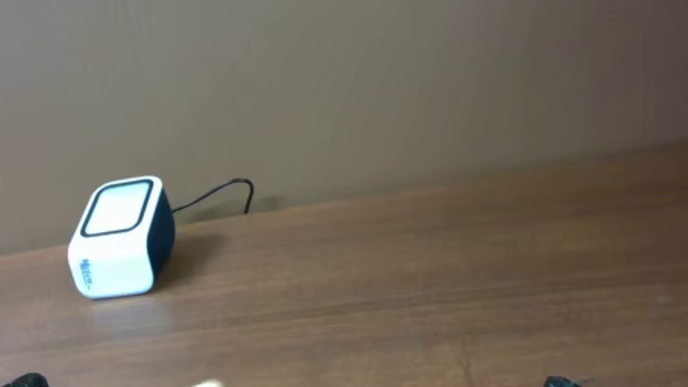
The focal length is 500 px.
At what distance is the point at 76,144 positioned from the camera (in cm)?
60.5

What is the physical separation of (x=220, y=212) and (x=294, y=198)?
3.94 inches

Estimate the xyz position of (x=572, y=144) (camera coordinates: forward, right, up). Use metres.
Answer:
(0.625, 0.269, 0.057)

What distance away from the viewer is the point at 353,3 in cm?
55.4

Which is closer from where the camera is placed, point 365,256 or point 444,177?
point 365,256

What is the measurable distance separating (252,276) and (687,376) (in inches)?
13.82

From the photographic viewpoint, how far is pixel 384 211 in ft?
1.920

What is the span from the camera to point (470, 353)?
0.357 m

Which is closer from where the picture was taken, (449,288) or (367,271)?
(449,288)

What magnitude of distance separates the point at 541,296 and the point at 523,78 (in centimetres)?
28.6

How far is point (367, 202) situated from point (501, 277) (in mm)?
217

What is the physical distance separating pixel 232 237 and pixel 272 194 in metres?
0.085

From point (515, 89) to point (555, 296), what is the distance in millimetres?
280

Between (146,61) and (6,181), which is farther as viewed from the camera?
(6,181)

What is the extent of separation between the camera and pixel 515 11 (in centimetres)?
56.3

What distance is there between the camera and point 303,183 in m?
0.634

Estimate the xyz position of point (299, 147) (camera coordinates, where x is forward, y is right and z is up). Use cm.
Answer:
(61.5, -5.6, 5.5)

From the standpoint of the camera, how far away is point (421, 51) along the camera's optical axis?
0.576 metres

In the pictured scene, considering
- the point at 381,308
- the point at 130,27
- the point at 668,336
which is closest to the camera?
the point at 668,336

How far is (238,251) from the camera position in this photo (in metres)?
0.549

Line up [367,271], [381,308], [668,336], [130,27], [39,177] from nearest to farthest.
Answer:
[668,336] < [381,308] < [367,271] < [130,27] < [39,177]

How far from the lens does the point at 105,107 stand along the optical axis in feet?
1.929

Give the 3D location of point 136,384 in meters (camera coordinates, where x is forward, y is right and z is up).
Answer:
(0.375, -0.164, -0.151)
